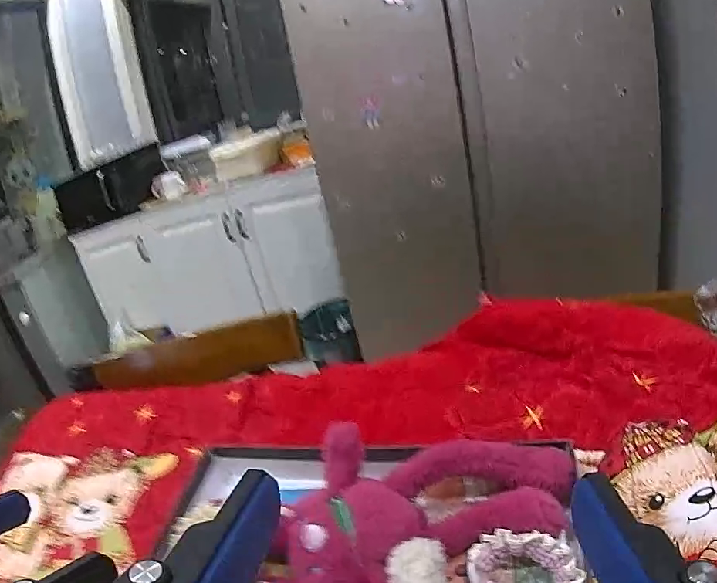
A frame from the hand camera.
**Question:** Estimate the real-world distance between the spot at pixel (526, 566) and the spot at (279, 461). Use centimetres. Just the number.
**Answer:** 22.3

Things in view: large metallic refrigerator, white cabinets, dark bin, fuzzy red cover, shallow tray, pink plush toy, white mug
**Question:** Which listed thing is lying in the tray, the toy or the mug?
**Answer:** Toy

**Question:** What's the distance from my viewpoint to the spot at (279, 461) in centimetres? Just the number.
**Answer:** 38.8

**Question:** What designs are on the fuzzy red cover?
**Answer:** It has cartoon bear-like animals and yellow-orange stars on it.

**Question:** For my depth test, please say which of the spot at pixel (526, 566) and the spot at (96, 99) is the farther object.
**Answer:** spot at (96, 99)

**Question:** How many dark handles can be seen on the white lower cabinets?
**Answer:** Three handles

